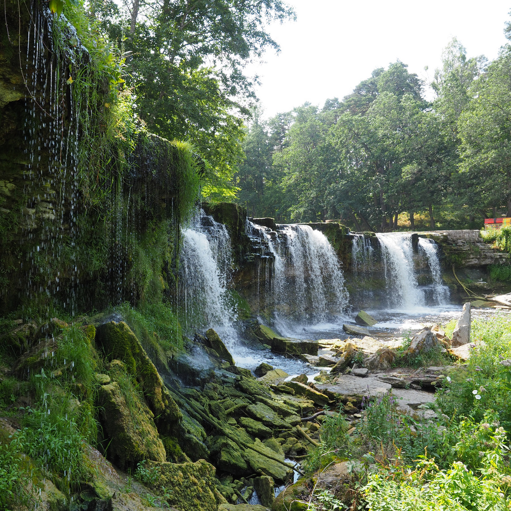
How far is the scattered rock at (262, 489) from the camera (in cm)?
430.9
